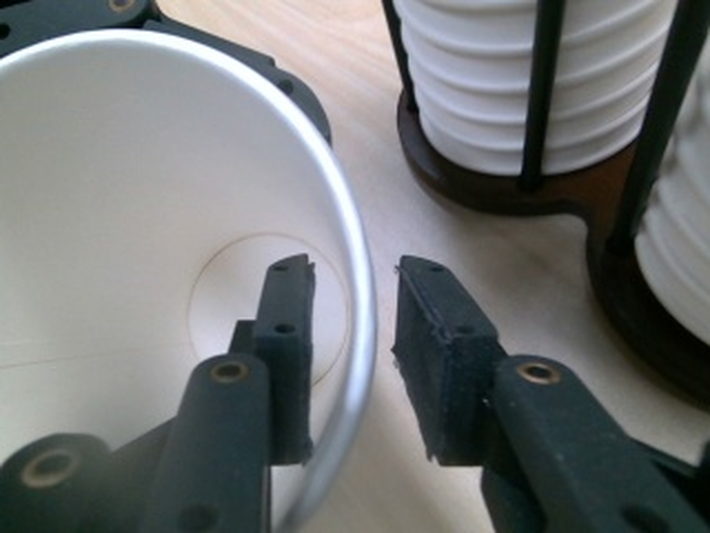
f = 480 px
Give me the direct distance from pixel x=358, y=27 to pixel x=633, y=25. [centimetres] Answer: 17.1
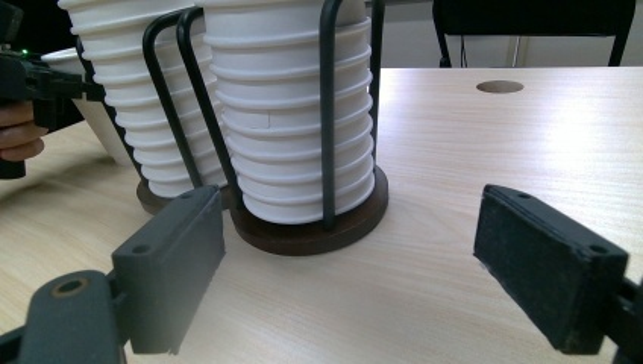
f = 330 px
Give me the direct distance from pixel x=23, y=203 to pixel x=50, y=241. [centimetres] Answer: 9.3
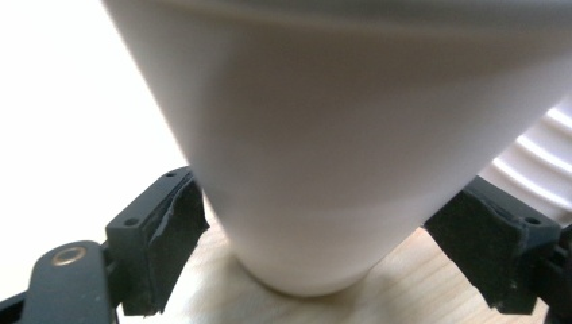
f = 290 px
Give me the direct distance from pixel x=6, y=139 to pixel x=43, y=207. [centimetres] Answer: 5.7
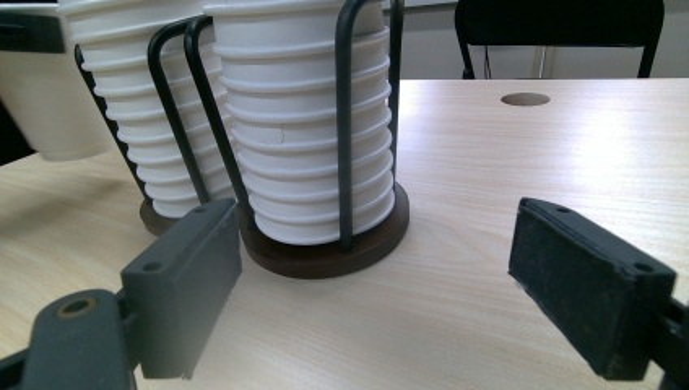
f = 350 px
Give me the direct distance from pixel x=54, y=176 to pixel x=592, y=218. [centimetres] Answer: 48.2
